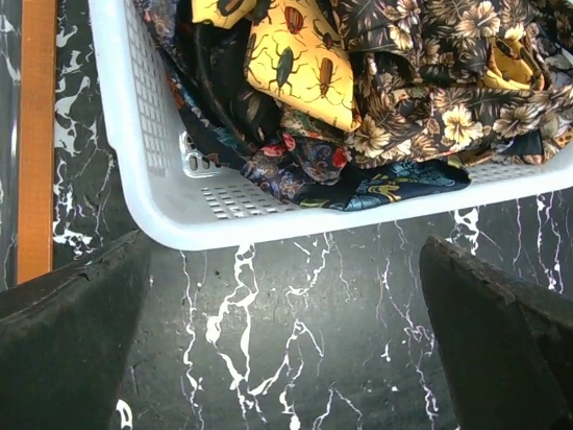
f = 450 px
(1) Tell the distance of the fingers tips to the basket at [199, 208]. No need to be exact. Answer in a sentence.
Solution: That's about 15 centimetres.
